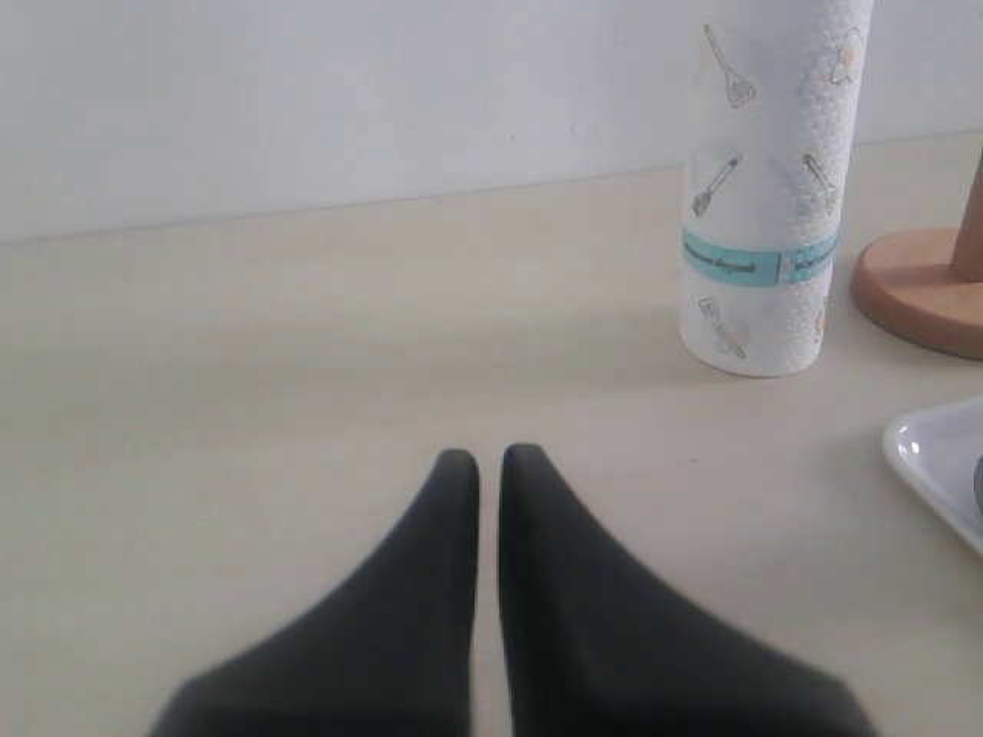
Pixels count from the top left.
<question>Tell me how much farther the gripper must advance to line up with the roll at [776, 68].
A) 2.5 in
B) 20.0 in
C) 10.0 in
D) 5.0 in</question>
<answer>C) 10.0 in</answer>
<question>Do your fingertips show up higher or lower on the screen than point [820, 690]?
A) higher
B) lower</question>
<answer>A) higher</answer>
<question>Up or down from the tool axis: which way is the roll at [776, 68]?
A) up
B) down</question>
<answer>A) up</answer>
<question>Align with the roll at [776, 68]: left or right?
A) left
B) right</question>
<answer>B) right</answer>
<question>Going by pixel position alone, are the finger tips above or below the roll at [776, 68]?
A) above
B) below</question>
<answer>B) below</answer>
